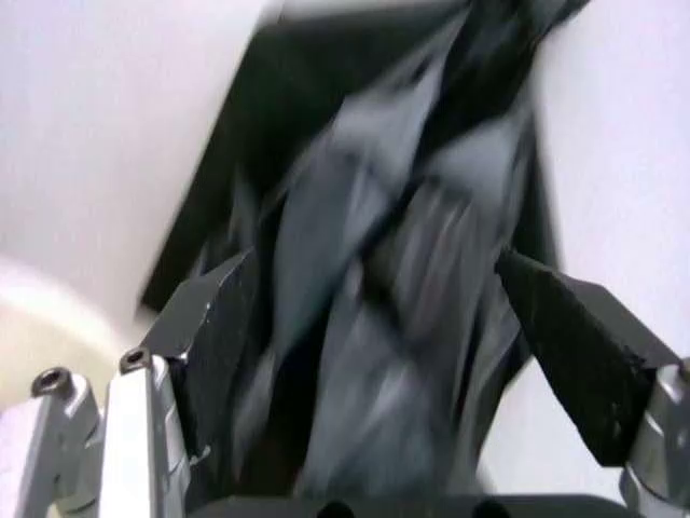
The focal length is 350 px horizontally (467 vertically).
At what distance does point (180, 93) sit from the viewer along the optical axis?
1.144 feet

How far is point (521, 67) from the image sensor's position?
27.7cm

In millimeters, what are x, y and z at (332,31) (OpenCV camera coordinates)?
(-7, -136, 276)

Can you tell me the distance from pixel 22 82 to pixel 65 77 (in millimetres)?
56

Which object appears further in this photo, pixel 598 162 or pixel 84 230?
pixel 84 230

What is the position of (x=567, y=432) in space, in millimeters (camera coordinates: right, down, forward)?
(208, 117, 321)

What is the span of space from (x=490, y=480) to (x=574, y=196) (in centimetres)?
21.4

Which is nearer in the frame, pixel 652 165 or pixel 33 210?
pixel 652 165

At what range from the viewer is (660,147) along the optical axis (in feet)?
0.902

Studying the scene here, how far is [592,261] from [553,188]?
58 mm

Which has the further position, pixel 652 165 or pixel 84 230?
pixel 84 230

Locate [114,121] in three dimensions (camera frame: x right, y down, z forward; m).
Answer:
(-0.240, -0.112, 0.368)

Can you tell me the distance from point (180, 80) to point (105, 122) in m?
0.098

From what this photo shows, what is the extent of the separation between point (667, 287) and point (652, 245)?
0.029 meters

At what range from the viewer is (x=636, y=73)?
0.890 ft

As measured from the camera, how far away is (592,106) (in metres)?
0.281

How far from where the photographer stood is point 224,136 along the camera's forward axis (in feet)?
0.968

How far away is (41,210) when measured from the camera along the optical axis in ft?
1.327

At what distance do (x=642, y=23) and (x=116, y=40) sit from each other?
467 mm

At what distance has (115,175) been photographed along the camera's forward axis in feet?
1.239

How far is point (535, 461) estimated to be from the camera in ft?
1.083
